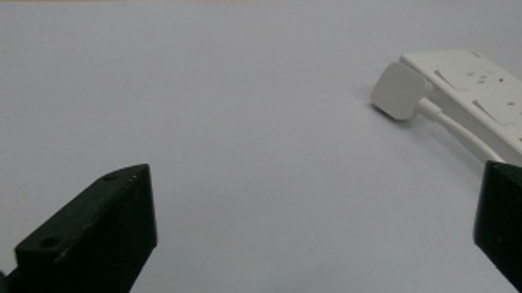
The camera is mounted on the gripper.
i need the depth for the plug Answer: 27.8 centimeters, roughly.
Please work out how wide the plug is. Answer: Around 3.3 centimeters, I'd say.
